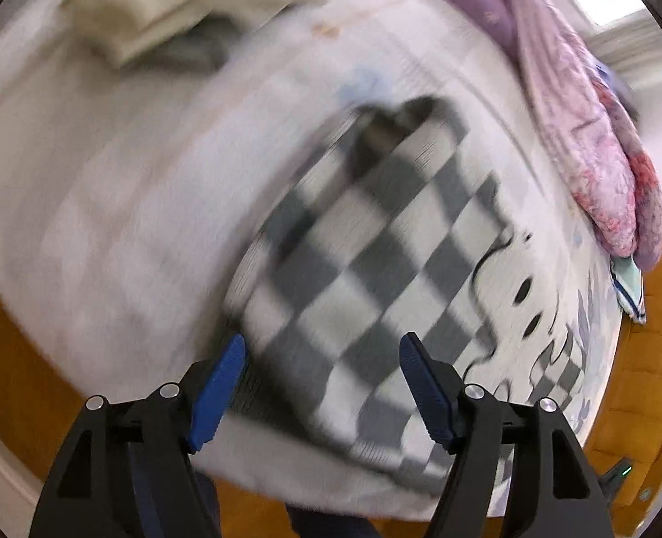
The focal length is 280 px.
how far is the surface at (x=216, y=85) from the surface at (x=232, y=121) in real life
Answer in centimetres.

4.4 cm

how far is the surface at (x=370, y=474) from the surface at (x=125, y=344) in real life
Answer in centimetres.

25.9 cm

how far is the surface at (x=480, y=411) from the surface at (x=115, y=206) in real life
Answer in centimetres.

24.7 cm

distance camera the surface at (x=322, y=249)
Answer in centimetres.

18.9 cm

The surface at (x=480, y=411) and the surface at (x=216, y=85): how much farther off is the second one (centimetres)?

12.6 cm

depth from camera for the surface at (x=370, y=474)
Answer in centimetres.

22.6 cm

